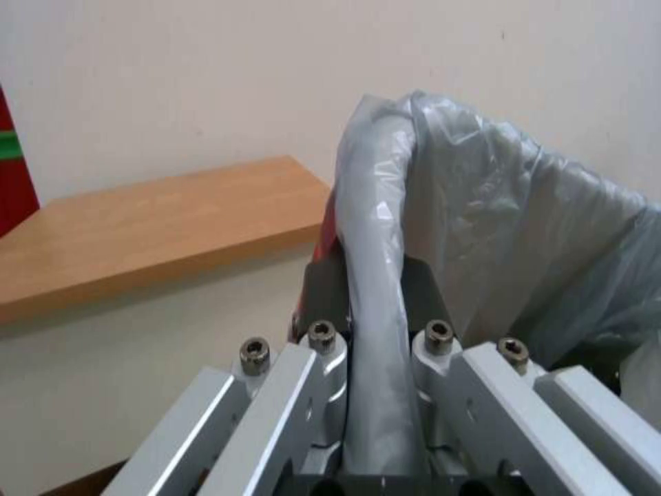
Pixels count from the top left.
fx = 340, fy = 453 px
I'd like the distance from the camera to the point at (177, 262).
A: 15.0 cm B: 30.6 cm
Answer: B
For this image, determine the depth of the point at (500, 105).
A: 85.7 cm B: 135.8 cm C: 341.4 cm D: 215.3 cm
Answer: A
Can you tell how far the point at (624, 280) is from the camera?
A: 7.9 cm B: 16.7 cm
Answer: B
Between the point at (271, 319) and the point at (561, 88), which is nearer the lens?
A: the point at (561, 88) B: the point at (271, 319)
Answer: B
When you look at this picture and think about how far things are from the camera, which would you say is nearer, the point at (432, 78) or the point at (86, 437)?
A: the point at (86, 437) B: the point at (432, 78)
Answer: A
